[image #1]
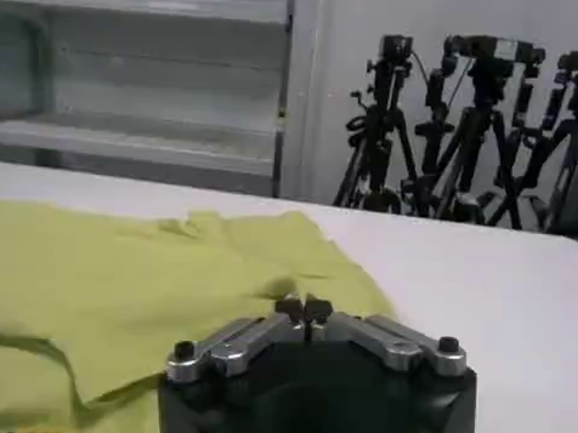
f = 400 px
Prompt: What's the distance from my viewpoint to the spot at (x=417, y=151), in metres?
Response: Maybe 1.34 metres.

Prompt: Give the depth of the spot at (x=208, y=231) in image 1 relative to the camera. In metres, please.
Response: 0.44 metres, roughly.

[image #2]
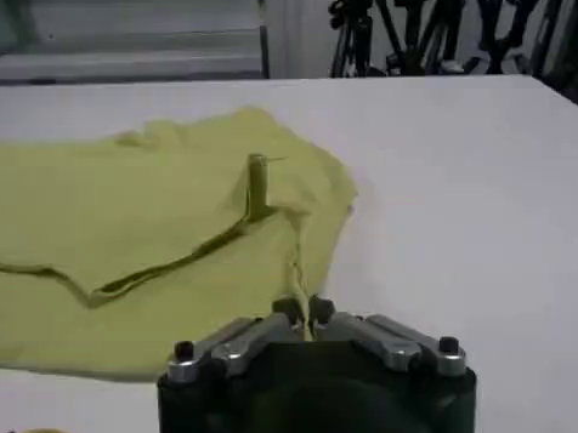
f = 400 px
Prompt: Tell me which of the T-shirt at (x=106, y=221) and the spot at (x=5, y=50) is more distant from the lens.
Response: That's the spot at (x=5, y=50).

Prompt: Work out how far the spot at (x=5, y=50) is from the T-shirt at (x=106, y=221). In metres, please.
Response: That's roughly 1.43 metres.

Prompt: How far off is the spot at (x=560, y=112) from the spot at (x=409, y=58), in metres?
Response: Approximately 0.74 metres.

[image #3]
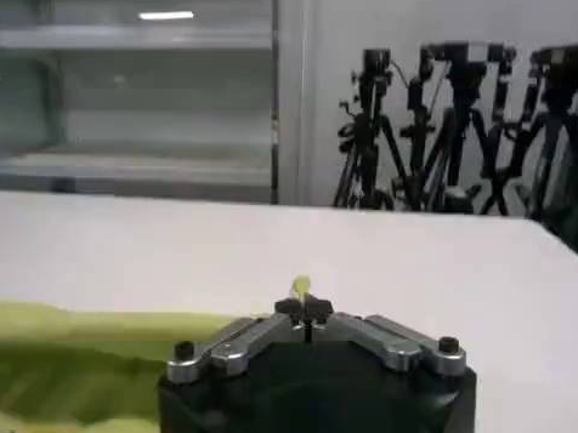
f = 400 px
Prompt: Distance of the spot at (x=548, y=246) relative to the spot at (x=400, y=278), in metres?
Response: It comes to 0.23 metres.

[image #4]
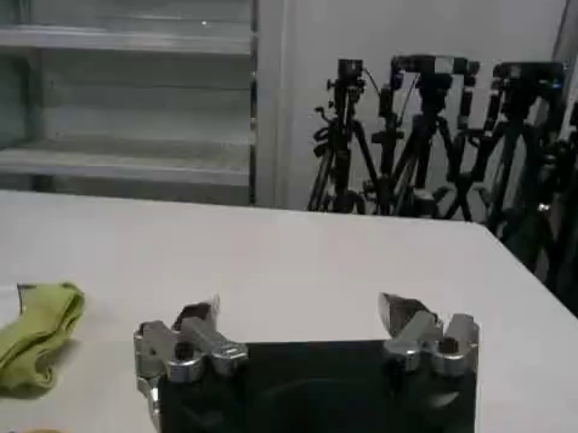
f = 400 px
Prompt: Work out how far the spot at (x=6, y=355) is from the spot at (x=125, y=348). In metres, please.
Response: I'd say 0.09 metres.

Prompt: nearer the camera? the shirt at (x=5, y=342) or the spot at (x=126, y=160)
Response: The shirt at (x=5, y=342) is closest.

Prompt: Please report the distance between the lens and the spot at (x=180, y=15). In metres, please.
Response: 1.44 metres from the camera.

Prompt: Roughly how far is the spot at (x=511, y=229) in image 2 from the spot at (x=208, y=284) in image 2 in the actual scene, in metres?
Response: That's roughly 0.22 metres.

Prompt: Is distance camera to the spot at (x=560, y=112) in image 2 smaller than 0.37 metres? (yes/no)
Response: No

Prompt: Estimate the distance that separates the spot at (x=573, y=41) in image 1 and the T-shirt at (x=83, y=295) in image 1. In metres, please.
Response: I get 1.68 metres.

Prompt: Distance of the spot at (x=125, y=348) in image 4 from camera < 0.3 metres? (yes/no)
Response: No

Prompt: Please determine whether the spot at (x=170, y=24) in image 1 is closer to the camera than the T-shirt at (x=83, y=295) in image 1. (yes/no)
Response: No

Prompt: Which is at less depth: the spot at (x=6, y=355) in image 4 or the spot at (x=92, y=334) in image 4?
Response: The spot at (x=6, y=355) in image 4 is in front.

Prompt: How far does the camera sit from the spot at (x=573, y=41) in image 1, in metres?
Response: The camera is 1.36 metres from the spot at (x=573, y=41) in image 1.

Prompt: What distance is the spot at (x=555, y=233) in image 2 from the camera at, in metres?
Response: Its depth is about 0.29 metres.

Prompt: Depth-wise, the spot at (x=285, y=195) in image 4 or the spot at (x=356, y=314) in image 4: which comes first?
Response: The spot at (x=356, y=314) in image 4 is nearer.

